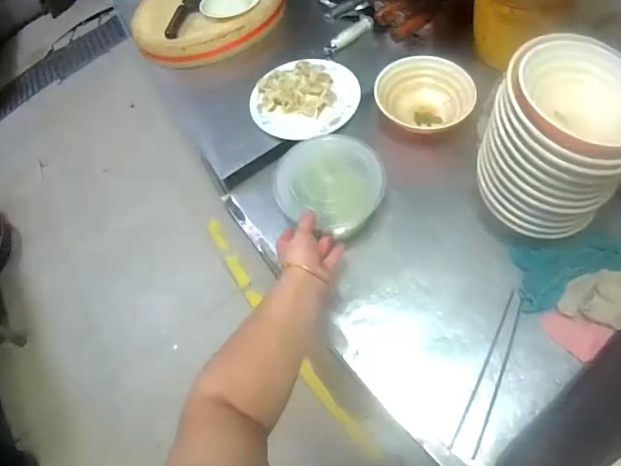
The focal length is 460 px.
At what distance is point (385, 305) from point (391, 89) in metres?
0.402

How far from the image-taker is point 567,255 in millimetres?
669

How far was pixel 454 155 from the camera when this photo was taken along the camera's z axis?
2.615ft

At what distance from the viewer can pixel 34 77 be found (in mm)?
2426

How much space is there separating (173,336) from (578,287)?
51.27 inches

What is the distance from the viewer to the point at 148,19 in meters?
1.007

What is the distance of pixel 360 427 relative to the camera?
128.4 cm

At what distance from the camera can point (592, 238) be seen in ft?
2.217

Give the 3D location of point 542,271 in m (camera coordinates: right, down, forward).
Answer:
(0.365, 0.069, 0.668)

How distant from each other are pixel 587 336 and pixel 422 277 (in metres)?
0.285

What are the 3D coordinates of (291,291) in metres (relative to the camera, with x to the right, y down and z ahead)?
(-0.022, 0.067, 0.528)

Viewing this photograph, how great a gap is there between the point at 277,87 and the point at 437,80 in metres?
0.316

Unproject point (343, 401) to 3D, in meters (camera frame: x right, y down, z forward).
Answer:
(0.085, 0.502, 1.308)

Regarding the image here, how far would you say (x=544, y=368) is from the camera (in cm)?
60.5

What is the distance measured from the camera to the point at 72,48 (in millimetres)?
2537

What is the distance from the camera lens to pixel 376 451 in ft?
4.127
